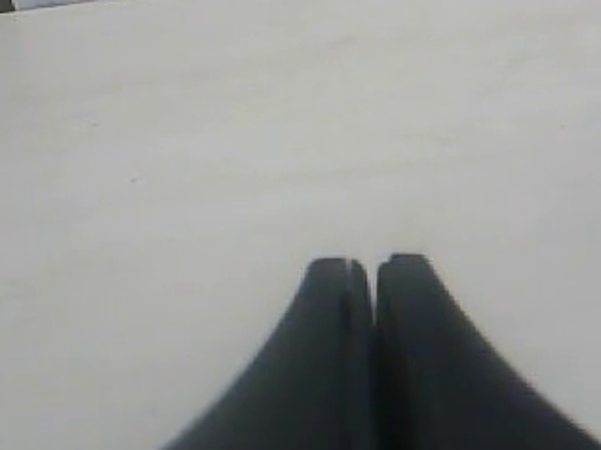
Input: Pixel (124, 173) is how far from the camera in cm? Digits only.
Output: 50
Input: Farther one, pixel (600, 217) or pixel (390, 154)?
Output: pixel (390, 154)
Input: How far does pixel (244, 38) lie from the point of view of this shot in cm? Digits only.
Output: 60
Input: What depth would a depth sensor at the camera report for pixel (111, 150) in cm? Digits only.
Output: 52
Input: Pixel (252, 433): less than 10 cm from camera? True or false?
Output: true
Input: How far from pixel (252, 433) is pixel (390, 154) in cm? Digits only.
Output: 40
